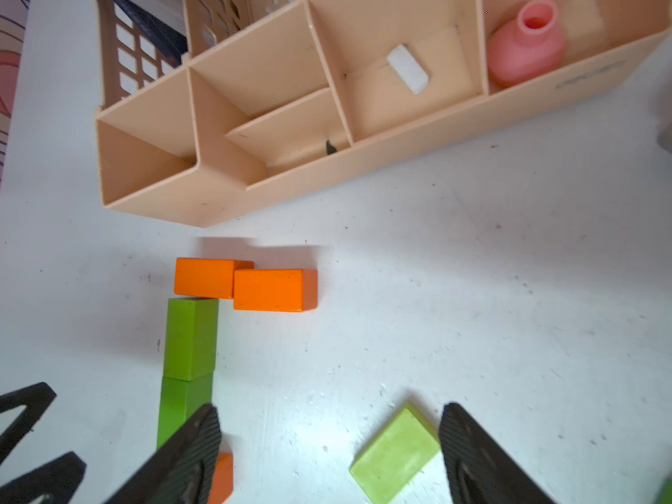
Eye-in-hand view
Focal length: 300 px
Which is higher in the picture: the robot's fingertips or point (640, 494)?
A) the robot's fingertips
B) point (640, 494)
A
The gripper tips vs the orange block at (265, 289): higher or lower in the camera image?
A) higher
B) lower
B
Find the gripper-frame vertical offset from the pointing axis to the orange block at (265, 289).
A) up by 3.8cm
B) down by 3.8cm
B
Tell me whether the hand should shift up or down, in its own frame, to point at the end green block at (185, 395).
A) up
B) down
B
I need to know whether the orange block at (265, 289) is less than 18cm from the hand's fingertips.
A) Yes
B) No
A
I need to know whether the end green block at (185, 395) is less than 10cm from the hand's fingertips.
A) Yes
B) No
B
